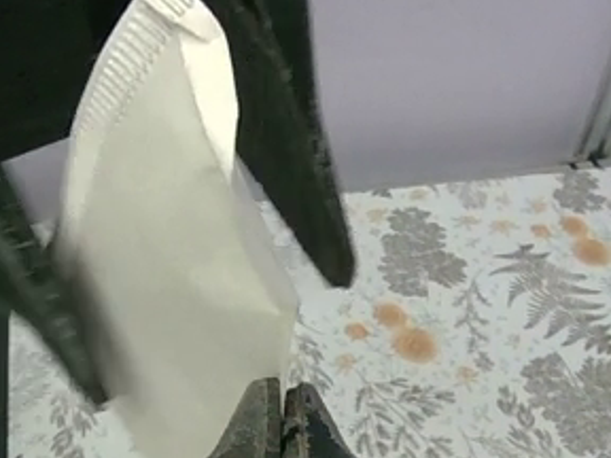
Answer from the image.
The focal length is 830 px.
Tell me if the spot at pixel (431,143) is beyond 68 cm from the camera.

yes

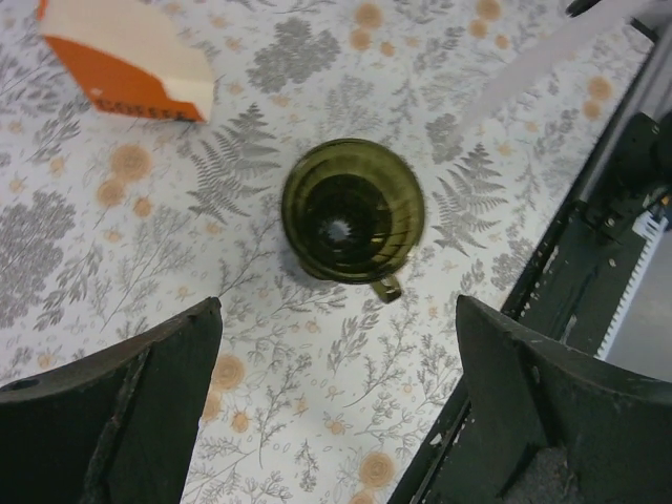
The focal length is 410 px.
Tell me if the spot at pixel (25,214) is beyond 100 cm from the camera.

no

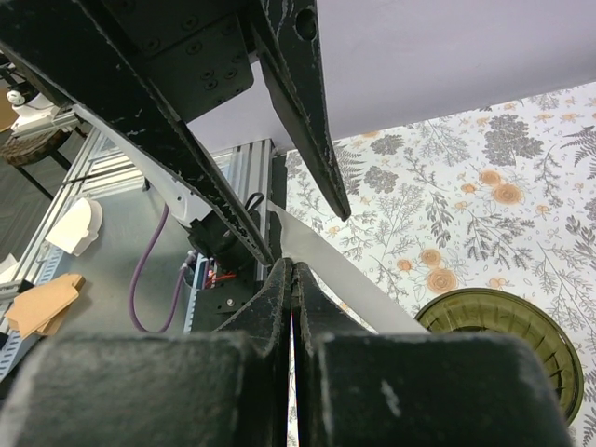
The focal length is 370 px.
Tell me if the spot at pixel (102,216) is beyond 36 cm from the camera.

yes

